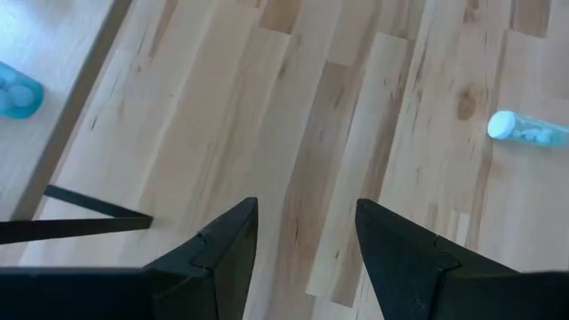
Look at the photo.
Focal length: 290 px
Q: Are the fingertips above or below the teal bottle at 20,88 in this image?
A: below
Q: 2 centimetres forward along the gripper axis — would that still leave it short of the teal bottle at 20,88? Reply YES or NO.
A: YES
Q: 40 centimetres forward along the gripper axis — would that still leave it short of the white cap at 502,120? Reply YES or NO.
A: NO
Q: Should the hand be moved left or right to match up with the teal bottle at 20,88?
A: left
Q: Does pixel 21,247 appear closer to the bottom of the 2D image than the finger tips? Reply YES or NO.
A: YES
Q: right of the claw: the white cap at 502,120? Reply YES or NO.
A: YES
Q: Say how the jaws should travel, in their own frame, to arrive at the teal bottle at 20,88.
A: left by 13.8 centimetres / up by 4.2 centimetres / forward by 4.4 centimetres
